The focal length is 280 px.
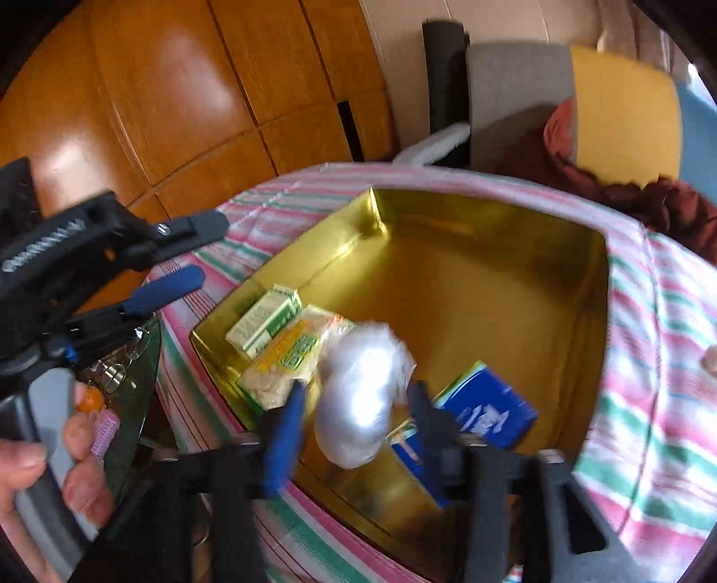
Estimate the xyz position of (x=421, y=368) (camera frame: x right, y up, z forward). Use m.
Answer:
(0.046, -0.039, 0.191)

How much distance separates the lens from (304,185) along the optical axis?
55.7 centimetres

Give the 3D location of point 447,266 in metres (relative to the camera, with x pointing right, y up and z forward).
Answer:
(0.088, 0.045, 0.254)

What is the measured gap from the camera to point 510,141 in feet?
2.173

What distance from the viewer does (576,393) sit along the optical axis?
136 mm

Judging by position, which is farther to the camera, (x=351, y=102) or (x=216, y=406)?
(x=351, y=102)

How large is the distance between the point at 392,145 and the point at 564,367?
4.383ft

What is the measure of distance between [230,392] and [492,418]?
0.200m

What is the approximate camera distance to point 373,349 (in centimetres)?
11.2

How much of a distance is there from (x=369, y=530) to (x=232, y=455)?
10.7cm

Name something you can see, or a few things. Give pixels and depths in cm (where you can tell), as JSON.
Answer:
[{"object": "green-and-white carton", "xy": [265, 323], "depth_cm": 21.9}, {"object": "gold tin", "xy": [471, 269], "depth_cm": 24.3}, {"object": "yellow snack packet", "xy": [287, 363], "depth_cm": 19.3}, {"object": "blue box", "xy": [489, 404], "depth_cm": 12.8}, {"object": "striped cloth", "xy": [650, 341]}]

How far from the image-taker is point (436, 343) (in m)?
0.201

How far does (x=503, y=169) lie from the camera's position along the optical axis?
598 mm

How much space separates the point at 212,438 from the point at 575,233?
0.362m

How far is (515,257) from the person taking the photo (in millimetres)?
237

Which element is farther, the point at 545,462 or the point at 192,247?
the point at 192,247

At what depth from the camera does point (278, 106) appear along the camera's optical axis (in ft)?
2.327
